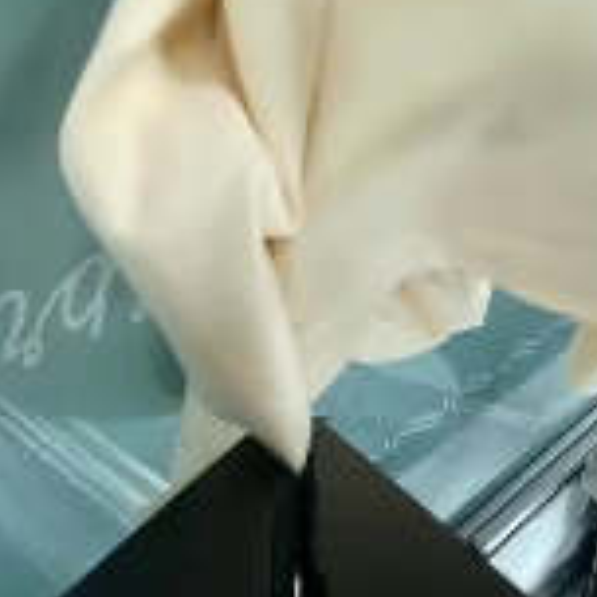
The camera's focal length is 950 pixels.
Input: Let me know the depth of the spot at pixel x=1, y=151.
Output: 17.5 cm
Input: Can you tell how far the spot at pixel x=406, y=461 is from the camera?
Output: 33.9 cm
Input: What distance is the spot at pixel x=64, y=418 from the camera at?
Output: 20.9 cm
